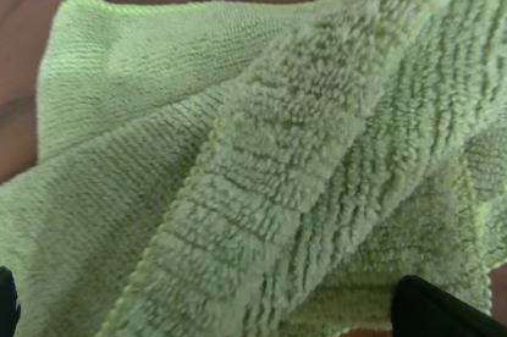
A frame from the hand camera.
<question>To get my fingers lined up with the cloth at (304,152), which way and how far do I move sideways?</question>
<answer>It comes to 2.0 centimetres right.</answer>
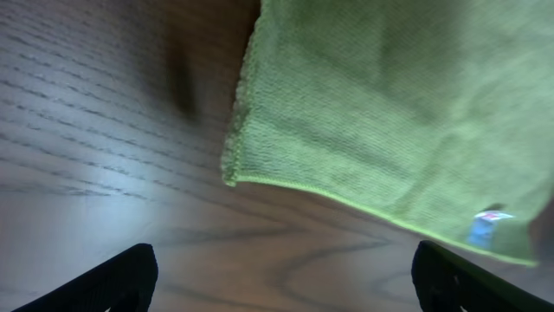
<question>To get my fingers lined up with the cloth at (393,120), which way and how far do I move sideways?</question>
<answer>It comes to 6.9 centimetres right.</answer>
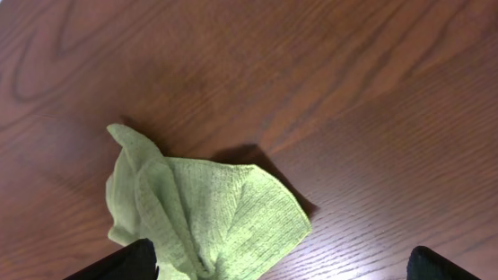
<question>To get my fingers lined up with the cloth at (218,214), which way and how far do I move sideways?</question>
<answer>It comes to 6.5 centimetres left.</answer>
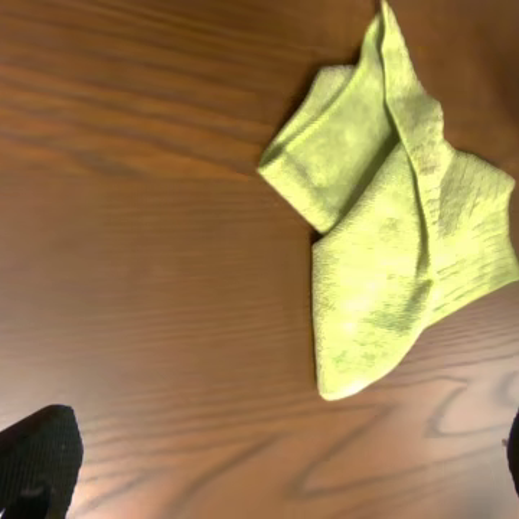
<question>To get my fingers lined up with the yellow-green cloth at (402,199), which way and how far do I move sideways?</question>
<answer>It comes to 8.7 centimetres right.</answer>
